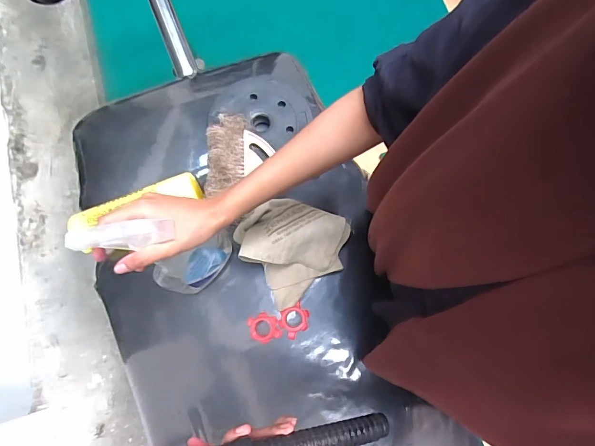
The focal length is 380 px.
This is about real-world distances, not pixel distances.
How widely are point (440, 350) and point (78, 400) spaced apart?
1201 mm

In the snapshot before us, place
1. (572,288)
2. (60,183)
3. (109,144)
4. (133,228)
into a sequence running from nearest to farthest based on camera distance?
(572,288) < (133,228) < (109,144) < (60,183)

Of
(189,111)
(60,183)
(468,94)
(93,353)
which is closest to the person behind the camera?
(468,94)

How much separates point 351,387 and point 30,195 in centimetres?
126.0

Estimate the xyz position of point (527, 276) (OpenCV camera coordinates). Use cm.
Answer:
(11.4, 2.7, 18.0)

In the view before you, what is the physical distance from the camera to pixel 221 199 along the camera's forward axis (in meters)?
0.418

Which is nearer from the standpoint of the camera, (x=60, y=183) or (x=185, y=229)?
(x=185, y=229)

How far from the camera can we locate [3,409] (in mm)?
1441

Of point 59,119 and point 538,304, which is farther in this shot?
point 59,119

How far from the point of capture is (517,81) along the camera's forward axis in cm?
16.4

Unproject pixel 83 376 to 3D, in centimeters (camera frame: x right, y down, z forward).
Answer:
(-60.9, 44.0, 114.6)

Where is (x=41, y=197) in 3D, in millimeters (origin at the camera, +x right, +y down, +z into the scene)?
(-824, -81, 1304)

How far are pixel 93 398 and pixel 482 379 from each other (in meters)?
1.208

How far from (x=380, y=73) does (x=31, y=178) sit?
136.3cm

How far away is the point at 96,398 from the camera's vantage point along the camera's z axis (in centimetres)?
112.5

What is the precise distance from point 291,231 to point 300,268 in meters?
0.063

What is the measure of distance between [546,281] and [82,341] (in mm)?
1282

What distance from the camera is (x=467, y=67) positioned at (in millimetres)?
230

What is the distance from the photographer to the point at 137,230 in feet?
1.238

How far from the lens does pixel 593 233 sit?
5.89 inches

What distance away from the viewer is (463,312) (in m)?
0.236

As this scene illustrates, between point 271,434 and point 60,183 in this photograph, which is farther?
point 60,183

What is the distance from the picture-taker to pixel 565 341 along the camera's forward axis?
15.8 centimetres
